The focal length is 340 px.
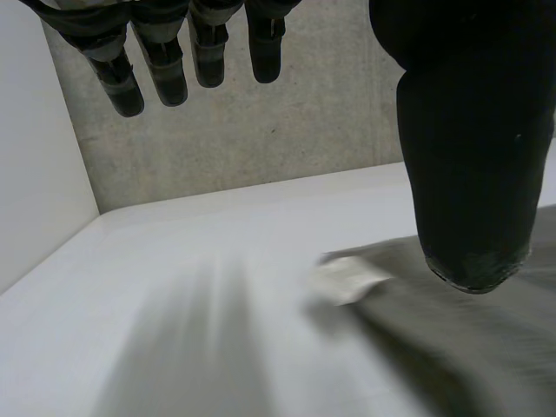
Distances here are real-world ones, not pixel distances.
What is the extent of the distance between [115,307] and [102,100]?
429 mm

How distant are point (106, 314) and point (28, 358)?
0.066 m

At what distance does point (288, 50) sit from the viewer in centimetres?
62.5

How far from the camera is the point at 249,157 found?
0.671 metres

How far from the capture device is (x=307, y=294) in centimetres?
33.7

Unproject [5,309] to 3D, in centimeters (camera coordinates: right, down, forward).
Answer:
(-28.1, 10.1, 34.8)

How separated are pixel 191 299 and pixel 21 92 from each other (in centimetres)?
40.3

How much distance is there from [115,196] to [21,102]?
0.227 meters

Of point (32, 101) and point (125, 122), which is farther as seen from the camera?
point (125, 122)

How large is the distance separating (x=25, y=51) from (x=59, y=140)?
133 millimetres

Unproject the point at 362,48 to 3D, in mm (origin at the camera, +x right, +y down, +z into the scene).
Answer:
(158, -308, 640)

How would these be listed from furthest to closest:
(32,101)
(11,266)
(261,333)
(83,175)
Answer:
1. (83,175)
2. (32,101)
3. (11,266)
4. (261,333)

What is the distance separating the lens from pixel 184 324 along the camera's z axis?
309 millimetres

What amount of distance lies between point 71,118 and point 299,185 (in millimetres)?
429

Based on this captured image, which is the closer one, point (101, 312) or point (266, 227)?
point (101, 312)

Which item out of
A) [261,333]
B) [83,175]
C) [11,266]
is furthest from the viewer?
[83,175]

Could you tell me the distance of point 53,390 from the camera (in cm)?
25.4

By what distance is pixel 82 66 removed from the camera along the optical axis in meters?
0.589

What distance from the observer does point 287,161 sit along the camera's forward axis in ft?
2.239

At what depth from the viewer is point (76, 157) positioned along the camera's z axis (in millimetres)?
603

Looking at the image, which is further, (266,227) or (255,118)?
(255,118)

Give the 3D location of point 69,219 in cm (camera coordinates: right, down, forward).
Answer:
(-33.3, 1.3, 53.8)

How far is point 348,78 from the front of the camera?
0.653 metres
